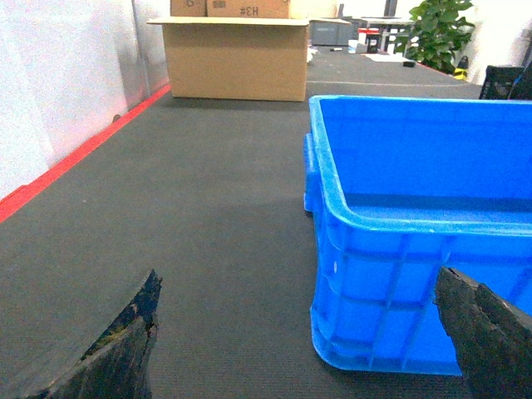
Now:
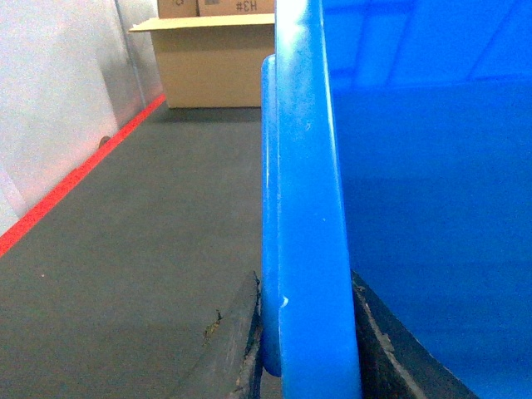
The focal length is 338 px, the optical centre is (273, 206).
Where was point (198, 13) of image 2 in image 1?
[206, 14]
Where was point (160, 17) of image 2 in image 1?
[172, 15]
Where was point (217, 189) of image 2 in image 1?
[225, 152]
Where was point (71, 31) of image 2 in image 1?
[97, 18]
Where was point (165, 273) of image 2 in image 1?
[189, 201]
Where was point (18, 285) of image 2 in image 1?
[64, 207]
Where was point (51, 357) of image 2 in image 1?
[105, 247]
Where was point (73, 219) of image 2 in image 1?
[101, 168]
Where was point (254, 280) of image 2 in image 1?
on the gripper
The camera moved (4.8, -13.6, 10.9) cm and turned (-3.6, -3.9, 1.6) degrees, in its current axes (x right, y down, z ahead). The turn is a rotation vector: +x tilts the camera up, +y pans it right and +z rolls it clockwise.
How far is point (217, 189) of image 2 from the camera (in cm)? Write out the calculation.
Same point in image 1: (225, 152)
Lens distortion: small
Without the rotation = (225, 152) rotated by (3.6, 3.9, -1.6) degrees = (246, 132)
Disparity in y = 132 - 189 = -57 px
Pixels from centre = 132 - 206 = -74 px
Depth = (focal length * move down - pixels from centre * move ahead) / disparity = (338 * (-13.6) - (-74) * 10.9) / (-57) = (-4596.8 - (-806.6)) / (-57) = -3790.2 / (-57) = 66.5 cm
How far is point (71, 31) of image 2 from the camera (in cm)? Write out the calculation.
Same point in image 1: (97, 18)
Lens distortion: small
Without the rotation = (97, 18) rotated by (3.6, 3.9, -1.6) degrees = (114, 1)
Disparity in x = 114 - 71 = 43 px
Pixels from centre = 114 - 273 = -159 px
Depth = (focal length * move right - pixels from centre * move ahead) / disparity = (338 * 4.8 - (-159) * 10.9) / 43 = (1622.4 - (-1733.1)) / 43 = 3355.5 / 43 = 78.0 cm
